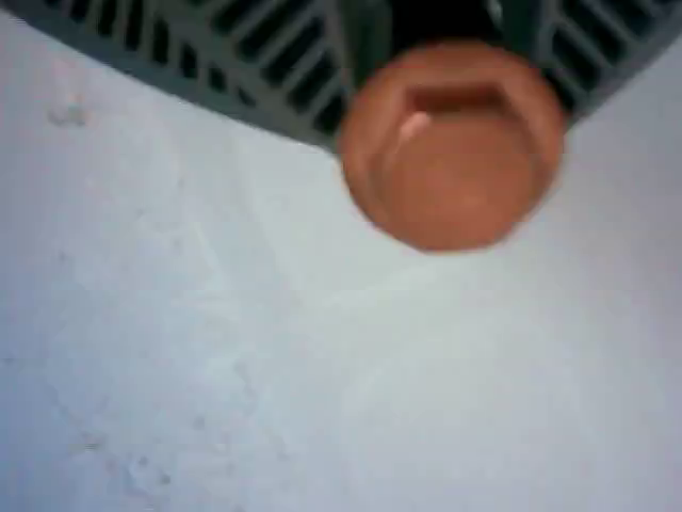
<question>Checking: how far is point (344, 286) from my camera right now (cm)?</question>
<answer>I'd say 22.4 cm.</answer>
<question>Along the viewing direction, how far away is point (548, 365) (cm)?</question>
<answer>The camera is 24.1 cm from point (548, 365).</answer>
<question>distance from point (518, 366) to point (344, 286) (cm)?</question>
<answer>Best guess: 9.6 cm.</answer>
